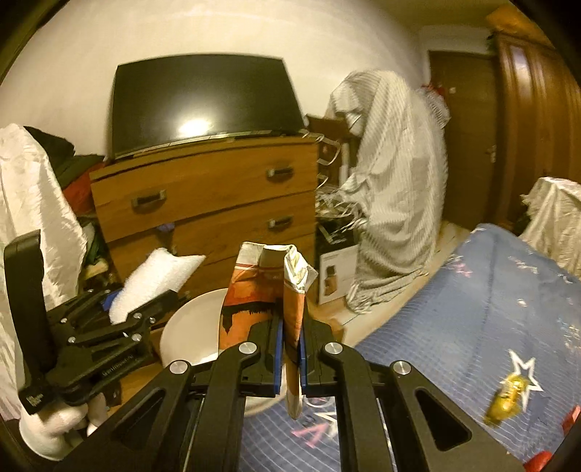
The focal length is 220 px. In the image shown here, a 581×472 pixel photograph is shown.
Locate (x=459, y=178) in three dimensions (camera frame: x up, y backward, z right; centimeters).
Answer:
(75.9, -179.1, 181.4)

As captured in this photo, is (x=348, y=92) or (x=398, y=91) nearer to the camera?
(x=398, y=91)

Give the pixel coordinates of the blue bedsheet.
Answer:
(472, 291)

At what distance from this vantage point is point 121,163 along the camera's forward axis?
0.432m

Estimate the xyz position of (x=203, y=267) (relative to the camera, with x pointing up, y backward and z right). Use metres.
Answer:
(-0.060, -0.710, -0.287)

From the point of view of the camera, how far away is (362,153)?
3.725 feet

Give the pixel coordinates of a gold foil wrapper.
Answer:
[508,399]

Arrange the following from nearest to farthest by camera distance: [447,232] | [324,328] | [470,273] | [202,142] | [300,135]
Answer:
[324,328]
[470,273]
[202,142]
[300,135]
[447,232]

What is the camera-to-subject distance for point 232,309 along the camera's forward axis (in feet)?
0.381

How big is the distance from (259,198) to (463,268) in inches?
27.04

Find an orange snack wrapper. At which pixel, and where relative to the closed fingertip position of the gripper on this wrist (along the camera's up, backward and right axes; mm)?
(269, 291), offset (16, 17, -11)

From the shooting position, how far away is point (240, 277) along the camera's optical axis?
114mm

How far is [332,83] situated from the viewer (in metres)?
1.103

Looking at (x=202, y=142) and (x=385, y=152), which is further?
(x=385, y=152)

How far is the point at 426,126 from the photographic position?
48.52 inches

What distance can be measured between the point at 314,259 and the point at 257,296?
0.891 metres

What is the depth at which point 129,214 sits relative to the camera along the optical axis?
1.634 ft

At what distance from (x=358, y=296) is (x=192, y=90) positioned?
124.4 centimetres

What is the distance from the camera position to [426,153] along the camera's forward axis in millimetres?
1229

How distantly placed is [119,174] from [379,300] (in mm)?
1248
